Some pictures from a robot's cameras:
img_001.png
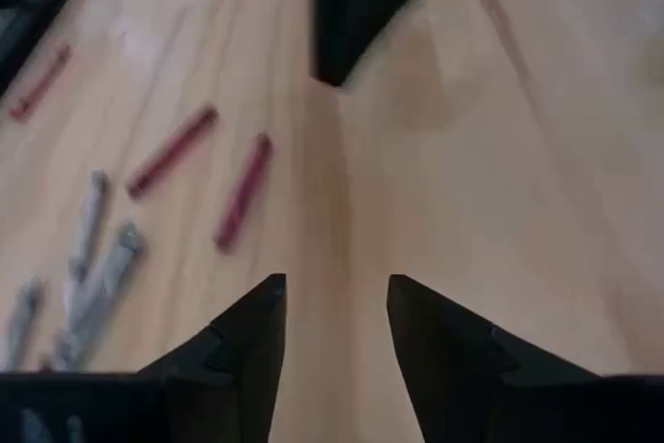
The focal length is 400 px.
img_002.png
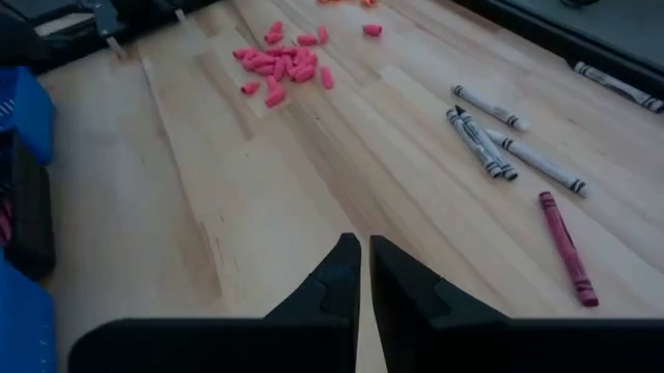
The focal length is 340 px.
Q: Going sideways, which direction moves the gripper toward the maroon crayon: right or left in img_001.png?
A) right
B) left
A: B
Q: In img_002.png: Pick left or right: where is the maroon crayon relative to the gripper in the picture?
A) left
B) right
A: B
